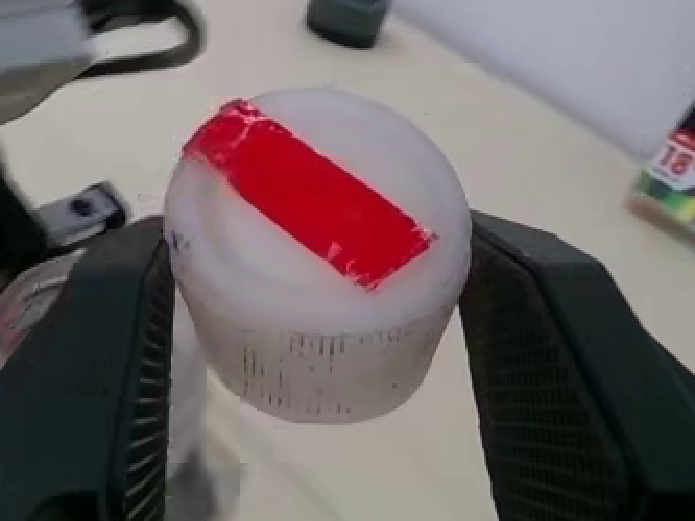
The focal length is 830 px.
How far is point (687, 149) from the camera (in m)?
0.53
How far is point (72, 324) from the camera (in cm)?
7.3
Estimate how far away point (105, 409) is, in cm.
6.3
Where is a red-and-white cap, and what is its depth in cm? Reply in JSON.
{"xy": [314, 246], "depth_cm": 8.6}
